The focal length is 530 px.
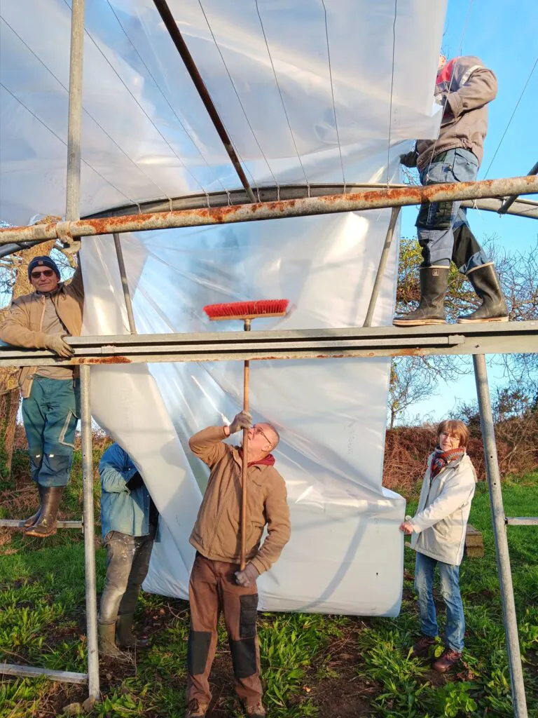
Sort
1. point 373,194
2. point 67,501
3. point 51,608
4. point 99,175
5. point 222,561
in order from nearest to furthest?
point 373,194, point 222,561, point 99,175, point 51,608, point 67,501

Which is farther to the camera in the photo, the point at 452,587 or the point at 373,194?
the point at 452,587

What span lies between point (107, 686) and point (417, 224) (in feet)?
10.6

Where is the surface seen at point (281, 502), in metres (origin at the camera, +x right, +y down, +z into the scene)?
(0.07, 0.79, 2.93)

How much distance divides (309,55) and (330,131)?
41 cm

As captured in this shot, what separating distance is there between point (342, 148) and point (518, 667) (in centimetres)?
297

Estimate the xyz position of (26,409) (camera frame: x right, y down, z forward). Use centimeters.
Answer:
(-157, 33, 344)

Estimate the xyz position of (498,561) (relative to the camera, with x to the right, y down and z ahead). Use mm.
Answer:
(1083, 954, 2504)

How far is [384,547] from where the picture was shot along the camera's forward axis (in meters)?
3.62

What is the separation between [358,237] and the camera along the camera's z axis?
3.49 m

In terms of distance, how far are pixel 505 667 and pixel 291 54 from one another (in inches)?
143

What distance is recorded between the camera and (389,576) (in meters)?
3.66

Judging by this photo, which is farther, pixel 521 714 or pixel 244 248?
pixel 244 248

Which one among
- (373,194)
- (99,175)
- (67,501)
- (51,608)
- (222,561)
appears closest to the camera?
(373,194)

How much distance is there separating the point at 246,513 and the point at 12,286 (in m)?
7.97

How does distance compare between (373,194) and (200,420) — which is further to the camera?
(200,420)

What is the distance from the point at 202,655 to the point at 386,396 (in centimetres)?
184

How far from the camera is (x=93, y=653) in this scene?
9.64ft

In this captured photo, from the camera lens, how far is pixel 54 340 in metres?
2.82

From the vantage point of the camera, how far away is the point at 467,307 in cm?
969

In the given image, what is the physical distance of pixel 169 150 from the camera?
10.4 feet

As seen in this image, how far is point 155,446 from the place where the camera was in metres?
3.47

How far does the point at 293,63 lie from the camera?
237cm
